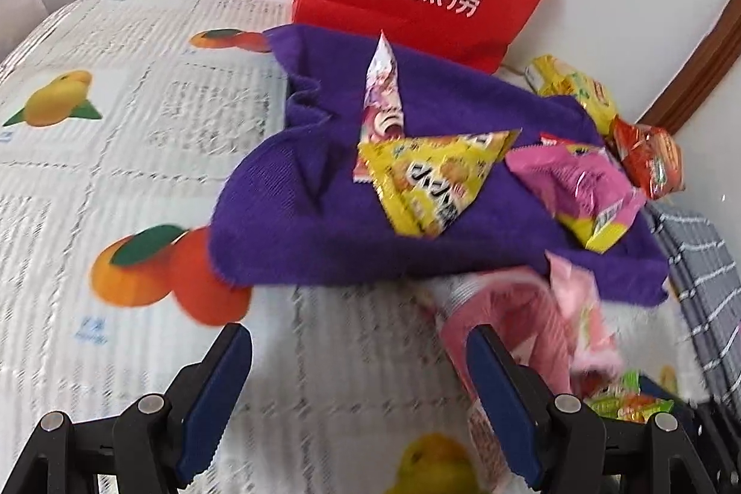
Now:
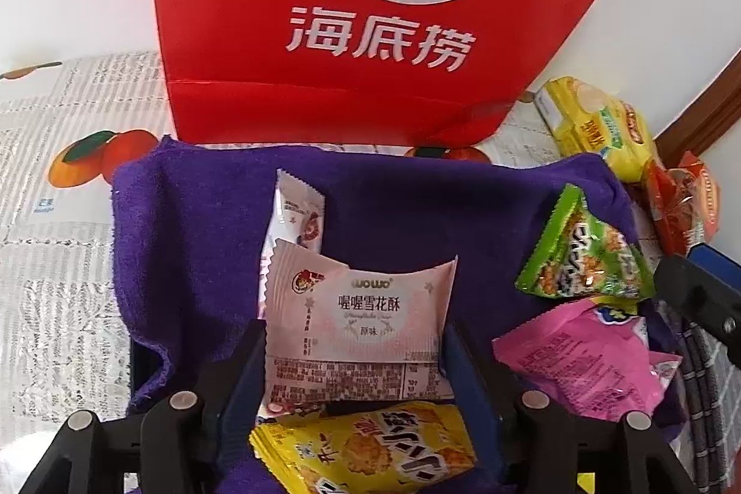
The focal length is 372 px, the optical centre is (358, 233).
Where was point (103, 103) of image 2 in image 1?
[229, 18]
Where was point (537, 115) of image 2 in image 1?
[525, 82]
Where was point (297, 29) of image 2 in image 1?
out of view
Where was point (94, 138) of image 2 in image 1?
[226, 31]
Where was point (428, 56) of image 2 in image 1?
[455, 5]
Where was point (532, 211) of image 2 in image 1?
[522, 115]
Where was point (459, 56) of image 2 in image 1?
[473, 7]
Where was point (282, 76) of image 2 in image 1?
[372, 5]
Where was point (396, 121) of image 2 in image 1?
[433, 49]
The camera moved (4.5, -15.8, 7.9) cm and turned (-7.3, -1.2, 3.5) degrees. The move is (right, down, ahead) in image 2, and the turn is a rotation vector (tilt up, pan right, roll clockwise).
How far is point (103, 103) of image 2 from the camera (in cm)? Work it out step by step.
Match in image 1: (229, 18)
Lens distortion: too large to triangulate
Depth by eye ≈ 21.3 cm
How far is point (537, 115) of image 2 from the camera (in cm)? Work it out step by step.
Match in image 1: (525, 82)
Lens distortion: too large to triangulate
Depth by eye ≈ 33.8 cm
